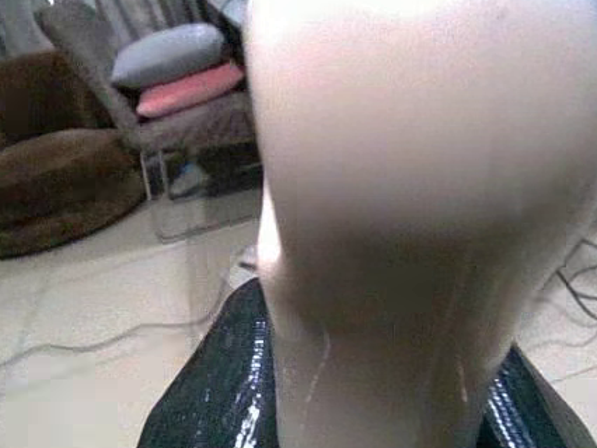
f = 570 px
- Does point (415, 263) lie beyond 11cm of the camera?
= No.
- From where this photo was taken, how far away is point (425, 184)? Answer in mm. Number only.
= 49
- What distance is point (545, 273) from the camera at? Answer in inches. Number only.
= 2.4
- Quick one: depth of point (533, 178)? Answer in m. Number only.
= 0.051
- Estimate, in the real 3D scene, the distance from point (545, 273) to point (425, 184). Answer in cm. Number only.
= 2.1
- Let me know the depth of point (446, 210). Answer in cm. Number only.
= 5.0
